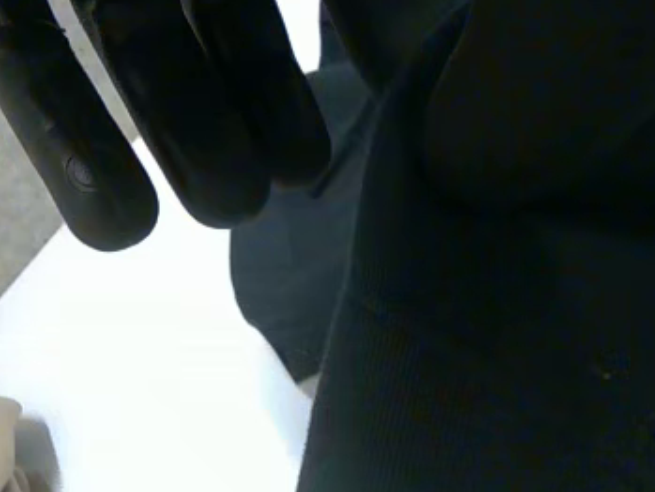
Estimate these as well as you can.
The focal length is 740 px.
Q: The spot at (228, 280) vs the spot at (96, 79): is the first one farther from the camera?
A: no
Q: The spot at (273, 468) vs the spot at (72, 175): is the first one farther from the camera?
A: yes
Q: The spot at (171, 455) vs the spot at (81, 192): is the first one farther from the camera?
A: yes
